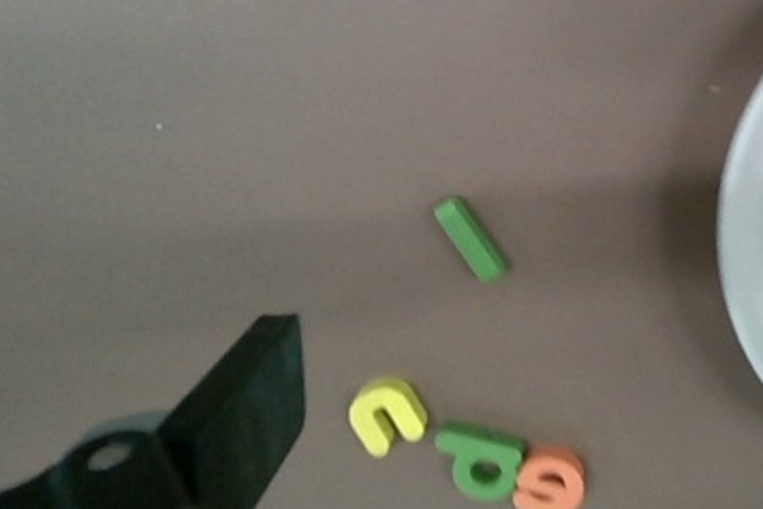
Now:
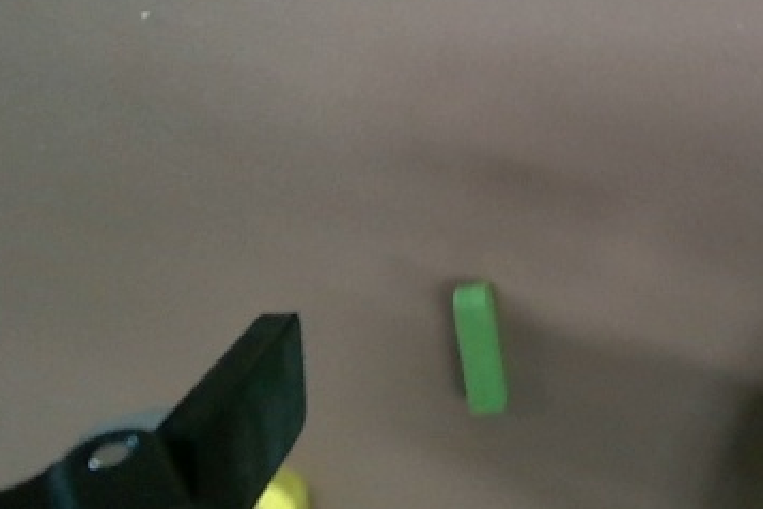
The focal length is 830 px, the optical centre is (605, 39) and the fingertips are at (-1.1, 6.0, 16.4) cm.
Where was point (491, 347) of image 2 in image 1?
[475, 235]
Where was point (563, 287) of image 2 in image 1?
[504, 175]
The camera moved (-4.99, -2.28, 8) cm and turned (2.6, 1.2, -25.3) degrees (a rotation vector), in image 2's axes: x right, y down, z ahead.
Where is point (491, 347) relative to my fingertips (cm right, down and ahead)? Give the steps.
Match in image 1: (475, 235)
Lens distortion: small
Without the rotation = (475, 235) rotated by (-2.6, -1.2, 25.3) degrees = (376, 195)
Disparity in y = 195 - 347 = -152 px
Pixels from centre = 195 - 39 = 156 px
Depth = (focal length × move down - pixels from centre × move ahead) / disparity = (830 × (-2.28) - 156 × 8) / (-152) = (-1892.4 - 1248) / (-152) = -3140.4 / (-152) = 20.7 cm
Right of the camera = (x - centre x) × depth / focal length = (491 - 605) × 20.7 / 830 = -2.8 cm
Down from the camera = (y - centre y) × depth / focal length = (347 - 39) × 20.7 / 830 = 7.7 cm
From the fingertips = (right, down, depth) - fingertips = (-2.8, 7.7, 20.7) - (-1.1, 6.0, 16.4) = (-1.7, 1.7, 4.3) cm
Is that point where the fingertips would close? no
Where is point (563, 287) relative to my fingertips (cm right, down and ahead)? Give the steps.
Match in image 1: (504, 175)
Lens distortion: small
Without the rotation = (504, 175) rotated by (-2.6, -1.2, 25.3) degrees = (429, 152)
Disparity in y = 152 - 287 = -135 px
Pixels from centre = 152 - 39 = 113 px
Depth = (focal length × move down - pixels from centre × move ahead) / disparity = (830 × (-2.28) - 113 × 8) / (-135) = (-1892.4 - 904) / (-135) = -2796.4 / (-135) = 20.7 cm
Right of the camera = (x - centre x) × depth / focal length = (563 - 605) × 20.7 / 830 = -1.0 cm
Down from the camera = (y - centre y) × depth / focal length = (287 - 39) × 20.7 / 830 = 6.2 cm
From the fingertips = (right, down, depth) - fingertips = (-1.0, 6.2, 20.7) - (-1.1, 6.0, 16.4) = (0.1, 0.2, 4.3) cm
Is that point where the fingertips would close? no
